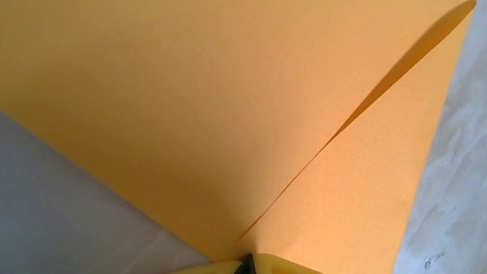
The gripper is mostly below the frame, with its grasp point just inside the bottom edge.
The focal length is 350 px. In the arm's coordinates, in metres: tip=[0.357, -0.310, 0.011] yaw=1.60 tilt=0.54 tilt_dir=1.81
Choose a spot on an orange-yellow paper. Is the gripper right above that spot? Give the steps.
Orange-yellow paper: at (191, 61)
Spot straight below the gripper: (240, 269)
Error right in the image ≈ -0.013 m
Error up in the image ≈ 0.056 m
Image right, in the arm's axes = (cos(yaw), sin(yaw)) = (cos(1.60), sin(1.60)) = (-0.029, 1.000)
Image up, in the arm's axes = (-sin(yaw), cos(yaw)) = (-1.000, -0.029)
Move = error right × image right + error up × image up = -0.013 × (-0.029, 1.000) + 0.056 × (-1.000, -0.029) = (-0.056, -0.015) m
Goal = tip + move = (0.357, -0.310) + (-0.056, -0.015) = (0.301, -0.325) m
Distance to move = √((-0.056)² + (-0.015)²) = 0.058 m
Lined up (within 0.02 m)? 0.058 ≥ 0.02, so no
